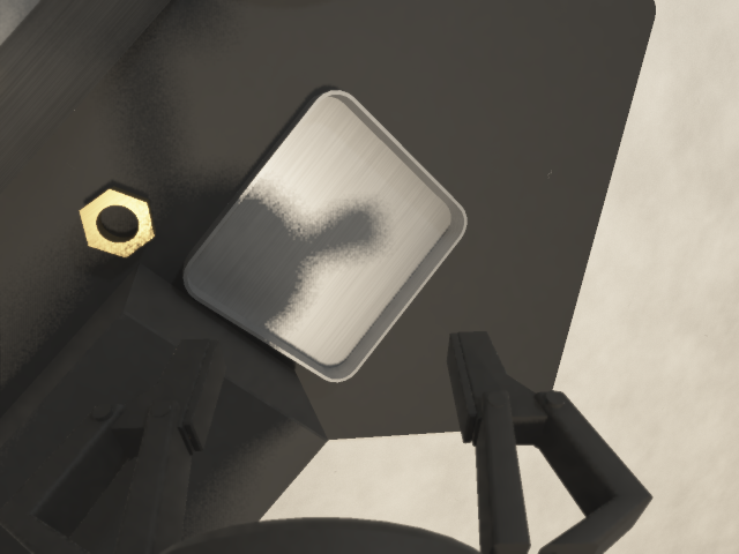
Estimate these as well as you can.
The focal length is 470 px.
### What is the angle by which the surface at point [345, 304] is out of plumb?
Around 90 degrees.

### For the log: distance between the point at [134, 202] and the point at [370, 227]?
Around 11 cm.

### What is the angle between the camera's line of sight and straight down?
Around 26 degrees.

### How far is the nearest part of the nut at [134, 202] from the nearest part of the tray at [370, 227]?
Around 2 cm.

